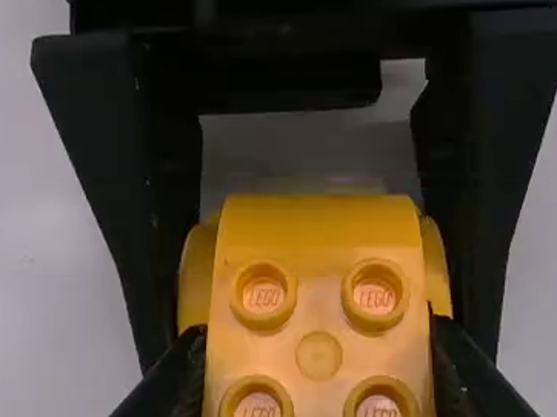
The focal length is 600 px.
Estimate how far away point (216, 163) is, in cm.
17.5
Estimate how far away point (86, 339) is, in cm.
14.6
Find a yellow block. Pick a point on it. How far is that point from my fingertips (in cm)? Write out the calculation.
Where the fingertips would meet: at (319, 353), depth: about 9.5 cm
Yellow block: at (319, 386), depth: about 8.0 cm
Forward = object depth - fingertip depth = 8.0 - 9.5 = -1.5 cm
Right of the fingertips: about 0.0 cm
Down from the fingertips: about -0.1 cm
Distance = sqrt(forward^2 + right^2 + down^2) = sqrt((-1.5)^2 + 0.0^2 + (-0.1)^2) = 1.5 cm
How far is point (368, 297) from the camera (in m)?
0.086
